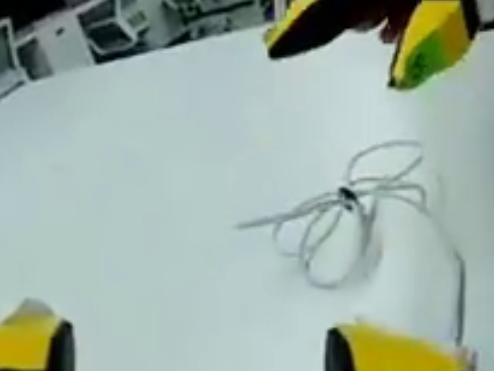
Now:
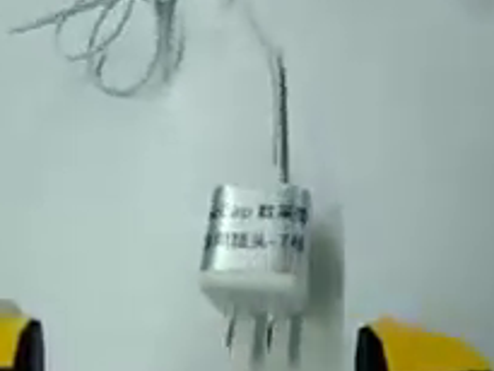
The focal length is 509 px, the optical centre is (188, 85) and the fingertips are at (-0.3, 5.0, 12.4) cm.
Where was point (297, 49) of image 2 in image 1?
[478, 254]
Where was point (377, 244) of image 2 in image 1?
out of view
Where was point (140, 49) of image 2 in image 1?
[345, 250]
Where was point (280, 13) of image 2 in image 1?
[465, 225]
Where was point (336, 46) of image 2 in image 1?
out of view
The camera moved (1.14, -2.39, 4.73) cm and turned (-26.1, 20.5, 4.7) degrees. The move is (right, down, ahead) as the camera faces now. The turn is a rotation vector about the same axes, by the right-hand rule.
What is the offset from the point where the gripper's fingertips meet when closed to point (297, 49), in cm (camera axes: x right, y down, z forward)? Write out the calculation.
Same point in image 1: (478, 254)
Lens distortion: too large to triangulate
Estimated depth: about 25.0 cm
Right of the camera = (x - centre x) * depth / focal length = (297 - 188) * 25.0 / 509 = 5.4 cm
Down from the camera = (y - centre y) * depth / focal length = (49 - 85) * 25.0 / 509 = -1.8 cm
Offset = (right, down, depth) - fingertips = (5.4, -1.8, 25.0) - (-0.3, 5.0, 12.4) = (5.7, -6.8, 12.6) cm
Between the fingers? no
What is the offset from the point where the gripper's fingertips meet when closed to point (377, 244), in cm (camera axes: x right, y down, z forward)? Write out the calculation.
Same point in image 1: out of view, so can't triangulate
Estimated depth: about 17.9 cm
Right of the camera: about 7.2 cm
Down from the camera: about 6.1 cm
Offset = (right, down, depth) - fingertips = (7.2, 6.1, 17.9) - (-0.3, 5.0, 12.4) = (7.5, 1.1, 5.5) cm
Between the fingers? no
